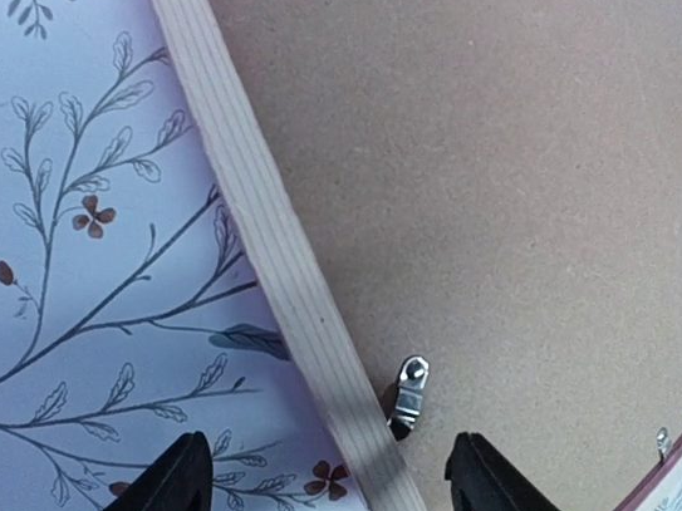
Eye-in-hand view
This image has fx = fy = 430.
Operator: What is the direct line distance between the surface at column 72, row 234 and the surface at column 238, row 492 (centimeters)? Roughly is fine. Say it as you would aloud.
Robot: nine centimetres
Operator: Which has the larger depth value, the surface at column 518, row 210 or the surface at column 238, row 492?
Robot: the surface at column 518, row 210
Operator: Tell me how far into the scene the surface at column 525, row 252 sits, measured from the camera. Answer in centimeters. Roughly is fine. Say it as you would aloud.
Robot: fourteen centimetres
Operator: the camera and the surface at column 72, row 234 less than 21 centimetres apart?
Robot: yes
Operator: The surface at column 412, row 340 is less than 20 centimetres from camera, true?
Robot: yes
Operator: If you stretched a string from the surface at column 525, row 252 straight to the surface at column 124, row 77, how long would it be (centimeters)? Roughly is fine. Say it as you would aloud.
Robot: fourteen centimetres
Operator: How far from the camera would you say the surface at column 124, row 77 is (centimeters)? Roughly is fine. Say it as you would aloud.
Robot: eleven centimetres
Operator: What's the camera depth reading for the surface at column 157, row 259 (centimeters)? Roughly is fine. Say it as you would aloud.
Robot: eleven centimetres
